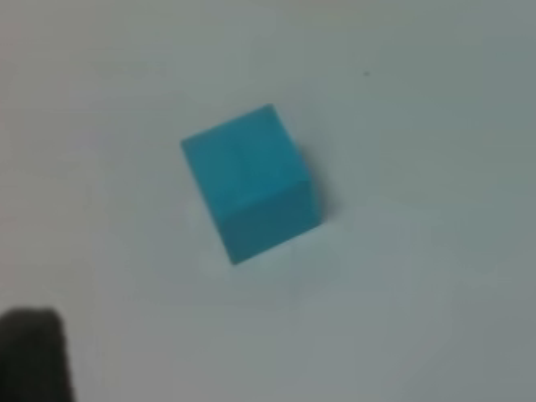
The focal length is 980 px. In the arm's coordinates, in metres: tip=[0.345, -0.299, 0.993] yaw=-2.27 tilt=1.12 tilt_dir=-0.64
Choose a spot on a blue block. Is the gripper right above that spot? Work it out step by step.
Blue block: at (247, 168)
Going straight down, the gripper lands: below the picture
Gap right in the picture ≈ -0.066 m
Gap up in the picture ≈ 0.175 m
Picture right, in the arm's axes = (cos(yaw), sin(yaw)) = (cos(-2.27), sin(-2.27)) = (-0.644, -0.765)
Picture up, in the arm's axes = (-sin(yaw), cos(yaw)) = (0.765, -0.644)
Move = gap right × picture right + gap up × picture up = -0.066 × (-0.644, -0.765) + 0.175 × (0.765, -0.644) = (0.176, -0.062) m
Goal = tip + move = (0.345, -0.299) + (0.176, -0.062) = (0.521, -0.361) m
Length of the move = √(0.176² + (-0.062)²) = 0.187 m
Lined up (within 0.02 m)? 0.187 ≥ 0.02, so no
